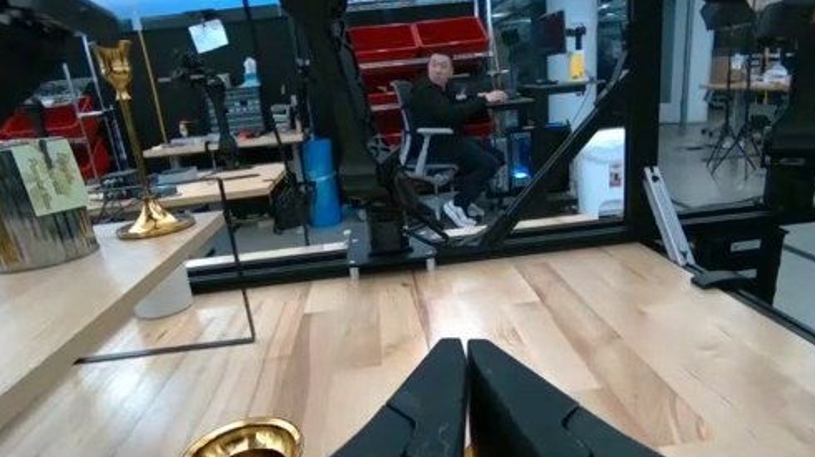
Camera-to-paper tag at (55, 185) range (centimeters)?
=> 39.5 cm.
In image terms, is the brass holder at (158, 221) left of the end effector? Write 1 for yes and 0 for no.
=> 1
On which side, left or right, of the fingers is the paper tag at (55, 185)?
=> Left.
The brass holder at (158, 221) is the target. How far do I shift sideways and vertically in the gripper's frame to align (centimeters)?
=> Left: 24.1 cm / down: 6.3 cm.
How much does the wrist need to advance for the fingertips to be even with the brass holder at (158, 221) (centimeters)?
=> 36.7 cm.
